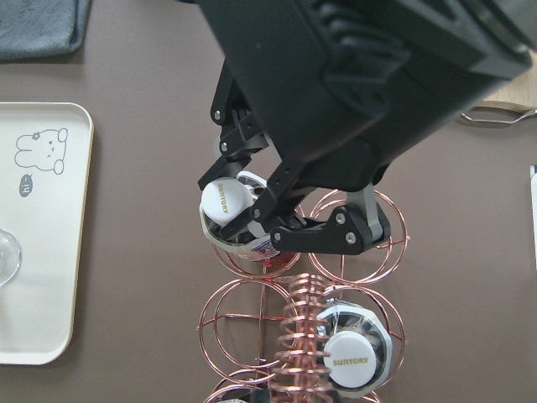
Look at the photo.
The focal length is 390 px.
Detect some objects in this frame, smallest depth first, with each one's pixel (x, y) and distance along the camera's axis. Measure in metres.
copper wire rack: [296, 374]; 0.300 m
clear glass: [10, 250]; 0.456 m
white tray: [45, 148]; 0.482 m
gray cloth: [29, 28]; 0.505 m

